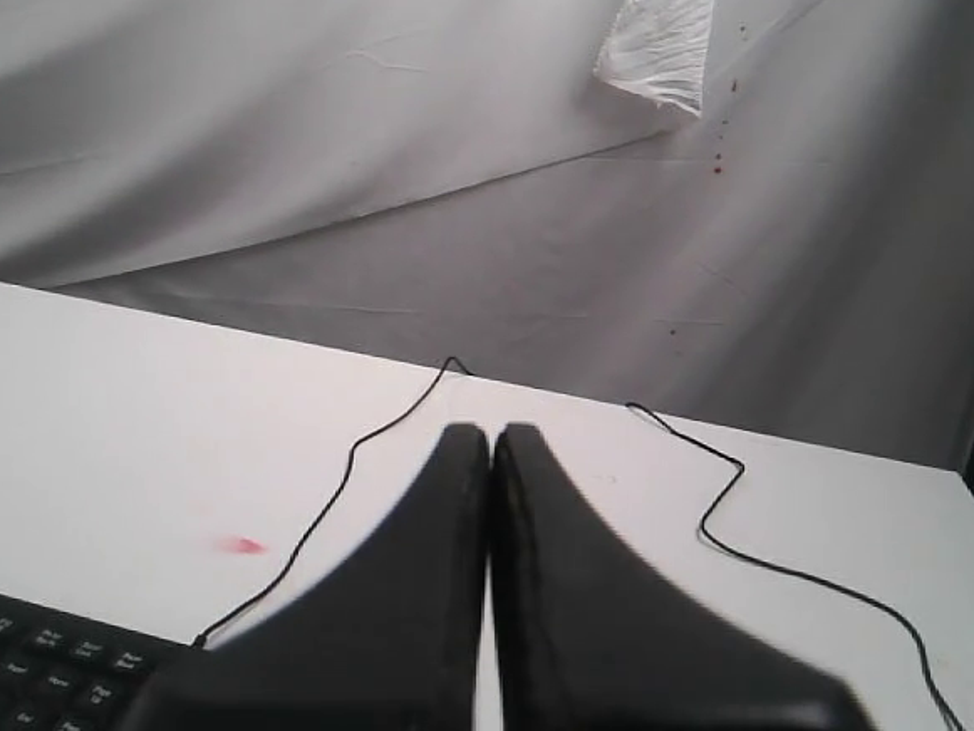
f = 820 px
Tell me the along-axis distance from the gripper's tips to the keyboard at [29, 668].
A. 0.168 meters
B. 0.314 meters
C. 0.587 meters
A

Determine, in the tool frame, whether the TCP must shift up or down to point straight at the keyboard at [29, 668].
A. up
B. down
B

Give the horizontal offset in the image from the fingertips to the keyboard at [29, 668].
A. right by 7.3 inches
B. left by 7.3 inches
B

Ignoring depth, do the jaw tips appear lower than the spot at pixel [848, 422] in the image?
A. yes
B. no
A

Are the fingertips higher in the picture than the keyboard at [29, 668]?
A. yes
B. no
A

